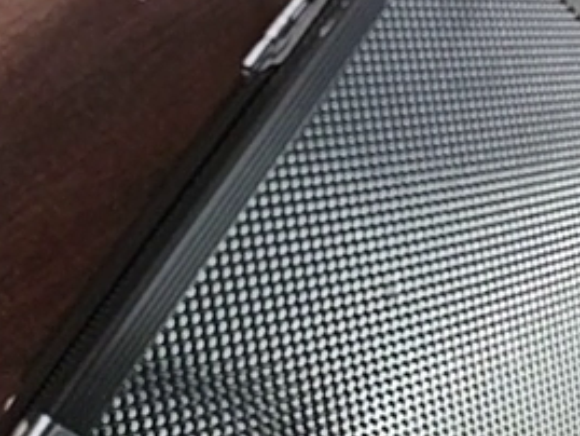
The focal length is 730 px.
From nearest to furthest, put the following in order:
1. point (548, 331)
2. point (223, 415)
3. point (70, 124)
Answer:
point (223, 415) → point (548, 331) → point (70, 124)

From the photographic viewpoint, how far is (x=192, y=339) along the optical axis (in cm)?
11.5

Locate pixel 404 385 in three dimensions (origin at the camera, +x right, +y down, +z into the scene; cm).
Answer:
(2.1, 3.1, 13.0)

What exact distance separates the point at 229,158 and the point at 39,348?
0.076 meters

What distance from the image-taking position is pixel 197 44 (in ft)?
0.611

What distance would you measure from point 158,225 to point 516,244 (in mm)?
73

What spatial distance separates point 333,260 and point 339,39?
40 millimetres

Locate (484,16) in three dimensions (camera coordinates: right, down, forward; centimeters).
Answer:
(4.2, -4.2, 14.7)

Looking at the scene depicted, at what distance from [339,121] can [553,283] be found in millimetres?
60

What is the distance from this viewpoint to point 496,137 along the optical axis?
0.476 ft

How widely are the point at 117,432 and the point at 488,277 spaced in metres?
0.077

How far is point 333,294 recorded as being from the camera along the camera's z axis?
12.6 cm

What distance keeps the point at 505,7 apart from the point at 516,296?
6.2cm

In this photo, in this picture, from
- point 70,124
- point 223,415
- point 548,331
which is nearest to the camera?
point 223,415

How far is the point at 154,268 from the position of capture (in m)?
0.113

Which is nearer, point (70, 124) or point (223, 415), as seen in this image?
point (223, 415)

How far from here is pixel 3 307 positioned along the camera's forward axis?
16.0 cm

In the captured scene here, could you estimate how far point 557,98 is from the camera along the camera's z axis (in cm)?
15.4

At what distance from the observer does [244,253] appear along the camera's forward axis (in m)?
0.120

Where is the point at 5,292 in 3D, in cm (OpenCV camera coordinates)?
(-6.6, 1.8, 16.0)

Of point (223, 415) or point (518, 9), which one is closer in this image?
point (223, 415)

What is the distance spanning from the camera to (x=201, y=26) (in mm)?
187

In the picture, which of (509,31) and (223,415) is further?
(509,31)
